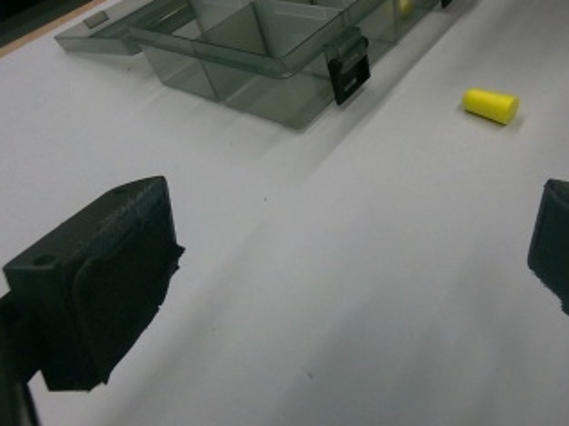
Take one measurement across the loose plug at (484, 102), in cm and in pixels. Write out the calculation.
Physical size ~ 2.5 cm
Edge pixels: (463, 95), (516, 113)
Size in the image = sqrt((516 - 463)**2 + (113 - 95)**2) = 56 px
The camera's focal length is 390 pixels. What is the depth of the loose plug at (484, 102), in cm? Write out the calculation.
Distance = focal length * physical size / size in the image = 390 * 2.5 / 56 = 17.4 cm
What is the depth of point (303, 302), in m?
0.14
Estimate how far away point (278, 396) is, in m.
0.12
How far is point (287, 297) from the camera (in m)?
0.14
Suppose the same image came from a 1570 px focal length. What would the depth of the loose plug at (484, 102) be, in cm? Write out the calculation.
Distance = focal length * physical size / size in the image = 1570 * 2.5 / 56 = 70.1 cm
